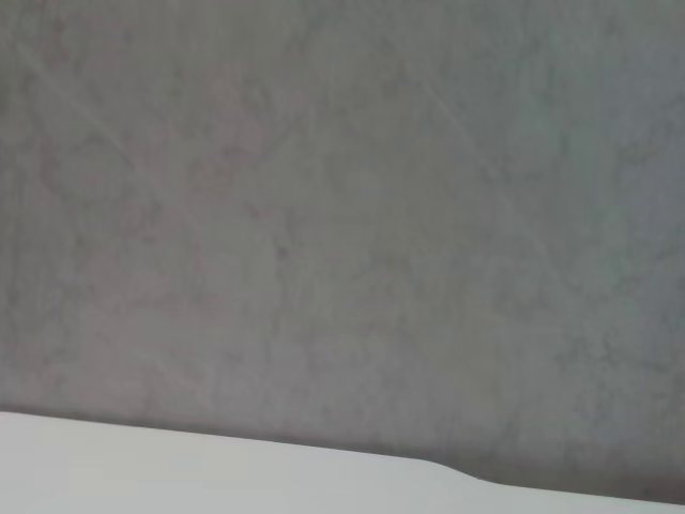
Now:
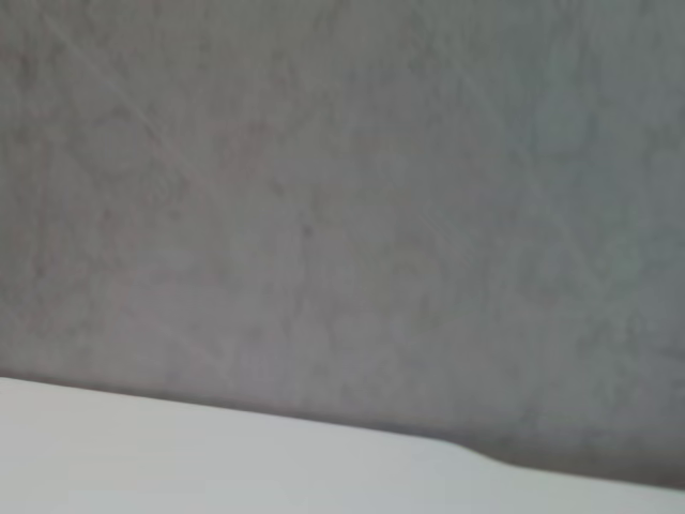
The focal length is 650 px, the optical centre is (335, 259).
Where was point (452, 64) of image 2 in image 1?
[423, 87]
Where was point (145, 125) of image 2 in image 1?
[119, 153]
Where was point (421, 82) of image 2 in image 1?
[393, 105]
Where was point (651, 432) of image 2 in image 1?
[631, 445]
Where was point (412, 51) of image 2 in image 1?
[383, 75]
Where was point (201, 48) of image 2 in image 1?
[175, 75]
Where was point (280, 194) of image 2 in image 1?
[257, 218]
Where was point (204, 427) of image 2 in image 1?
[185, 455]
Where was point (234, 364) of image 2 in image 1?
[214, 390]
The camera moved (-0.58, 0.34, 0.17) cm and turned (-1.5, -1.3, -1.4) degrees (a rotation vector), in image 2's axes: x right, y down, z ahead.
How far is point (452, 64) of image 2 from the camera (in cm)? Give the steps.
Same point in image 1: (423, 87)
Lens distortion: small
Corrected for the turn = (423, 87) rotated by (1.5, 1.3, 1.4) degrees = (443, 70)
Shift in x = 443 - 452 = -9 px, too small to triangulate
Depth ≈ 48.7 cm
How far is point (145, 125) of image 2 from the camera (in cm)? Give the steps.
Same point in image 1: (119, 153)
Lens distortion: small
Corrected for the turn = (119, 153) rotated by (1.5, 1.3, 1.4) degrees = (137, 131)
Shift in x = 137 - 145 = -8 px, too small to triangulate
Depth ≈ 51.2 cm
